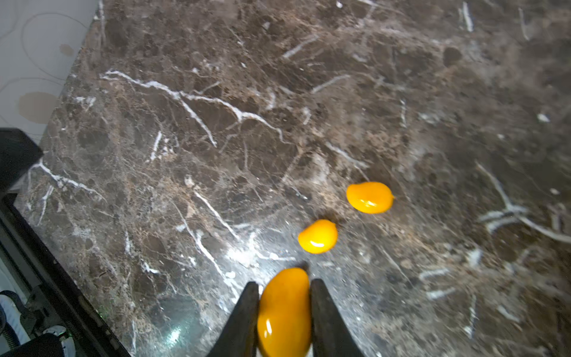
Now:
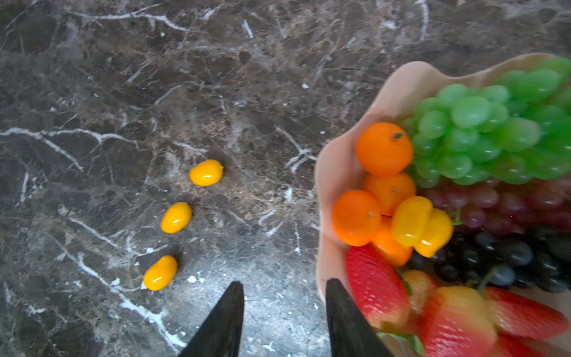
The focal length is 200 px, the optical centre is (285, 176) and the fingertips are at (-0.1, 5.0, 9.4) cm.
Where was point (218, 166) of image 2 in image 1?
[388, 194]
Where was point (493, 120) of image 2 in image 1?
out of view
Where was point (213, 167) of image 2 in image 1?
[382, 194]
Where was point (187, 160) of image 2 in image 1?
[339, 171]
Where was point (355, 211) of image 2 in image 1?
out of view
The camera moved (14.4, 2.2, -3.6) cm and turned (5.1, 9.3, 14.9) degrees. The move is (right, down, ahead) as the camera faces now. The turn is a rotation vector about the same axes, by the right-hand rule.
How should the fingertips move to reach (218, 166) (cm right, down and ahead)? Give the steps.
Match in image 1: (388, 194)
Lens distortion: small
With the camera's turn undone = (388, 194) rotated by (-5.1, -9.3, -14.9) degrees = (354, 189)
Shift in x = 354 - 218 = 136 px
Pixels from centre = 354 - 285 = 69 px
Depth = (focal length * move right - pixels from centre * move ahead) / shift = (200 * 14.4 - 69 * (-3.6)) / 136 = (2880 - (-248.4)) / 136 = 3128.4 / 136 = 23.0 cm
Right of the camera = (x - centre x) * depth / focal length = (218 - 285) * 23.0 / 200 = -7.7 cm
Down from the camera = (y - centre y) * depth / focal length = (166 - 176) * 23.0 / 200 = -1.1 cm
Offset = (right, down, depth) - fingertips = (-7.7, -1.1, 23.0) - (-0.1, 5.0, 9.4) = (-7.6, -6.1, 13.6) cm
Between the fingers? no
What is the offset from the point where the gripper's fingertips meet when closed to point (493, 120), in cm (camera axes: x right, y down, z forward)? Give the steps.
Match in image 1: out of view, so can't triangulate
Depth ≈ 12.7 cm
Right of the camera ≈ 13.3 cm
Down from the camera ≈ -3.4 cm
Offset = (right, down, depth) - fingertips = (13.3, -3.4, 12.7) - (-0.1, 5.0, 9.4) = (13.4, -8.4, 3.3) cm
Between the fingers? no
